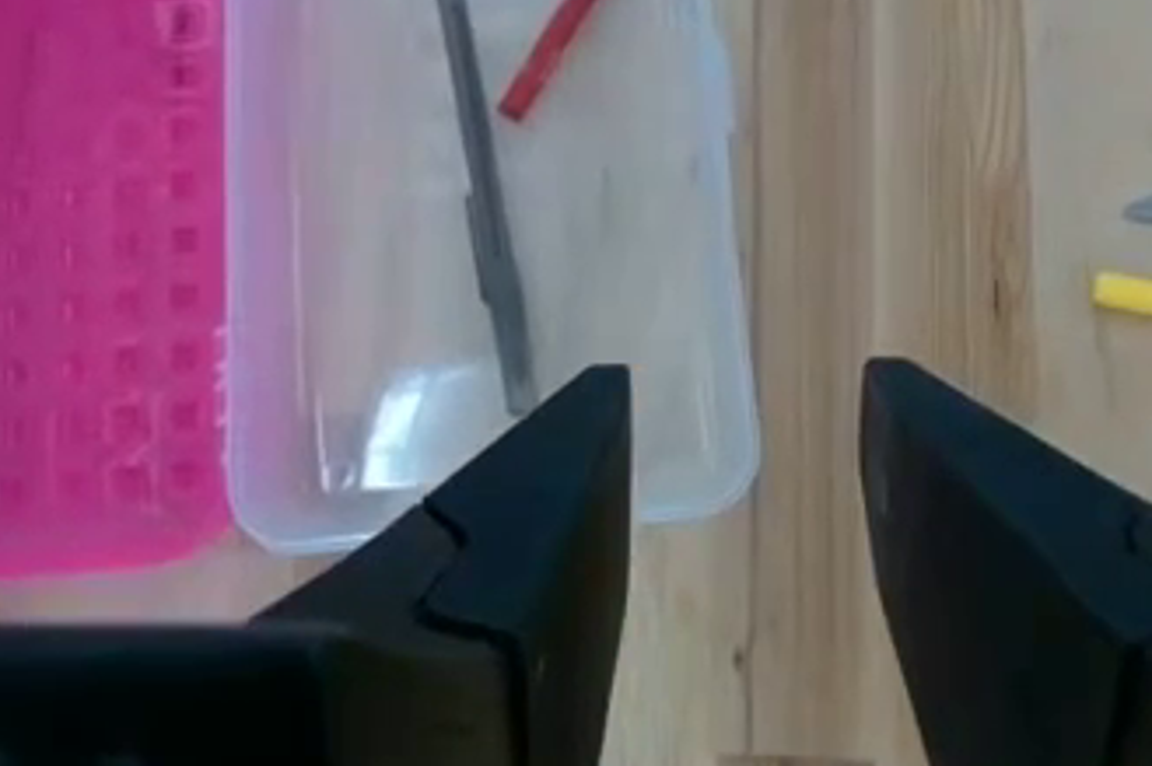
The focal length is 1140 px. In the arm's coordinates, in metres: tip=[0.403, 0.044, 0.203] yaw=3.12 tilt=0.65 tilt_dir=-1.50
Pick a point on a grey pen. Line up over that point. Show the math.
Grey pen: at (481, 155)
Going straight down, the gripper lands at: (748, 516)
Error right in the picture ≈ -0.074 m
Error up in the picture ≈ 0.102 m
Picture right, in the arm's axes = (cos(yaw), sin(yaw)) = (cos(3.12), sin(3.12)) = (-1.000, 0.022)
Picture up, in the arm's axes = (-sin(yaw), cos(yaw)) = (-0.022, -1.000)
Move = error right × picture right + error up × picture up = -0.074 × (-1.000, 0.022) + 0.102 × (-0.022, -1.000) = (0.072, -0.104) m
New position = tip + move = (0.403, 0.044) + (0.072, -0.104) = (0.475, -0.060) m
Distance to move = √(0.072² + (-0.104)²) = 0.126 m
Lined up to begin with (within 0.02 m)? 0.126 ≥ 0.02, so no
